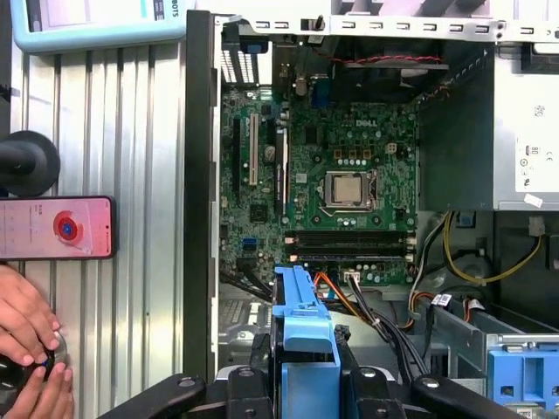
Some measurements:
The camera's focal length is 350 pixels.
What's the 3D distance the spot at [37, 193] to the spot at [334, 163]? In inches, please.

14.8 in

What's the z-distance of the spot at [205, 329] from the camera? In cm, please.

26.8 cm

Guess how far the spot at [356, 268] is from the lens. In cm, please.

42.1 cm

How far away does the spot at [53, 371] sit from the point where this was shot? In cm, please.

41.7 cm

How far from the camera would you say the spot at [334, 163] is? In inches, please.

16.9 in

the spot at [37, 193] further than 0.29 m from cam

yes

